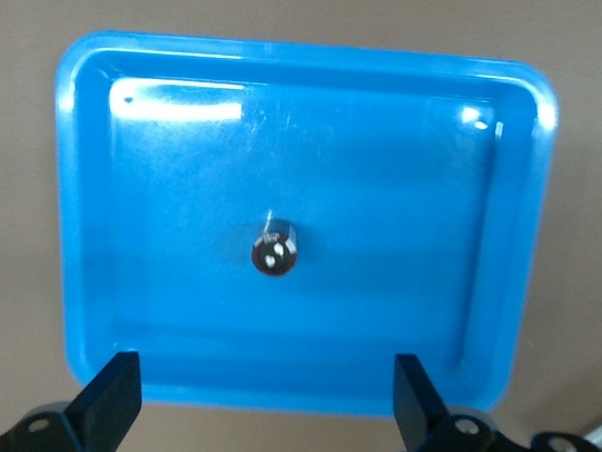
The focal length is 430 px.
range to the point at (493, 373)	32.8 centimetres
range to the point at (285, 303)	34.3 centimetres
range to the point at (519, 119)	30.0 centimetres
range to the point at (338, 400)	33.3 centimetres
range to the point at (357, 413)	33.3 centimetres
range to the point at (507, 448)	10.6 centimetres
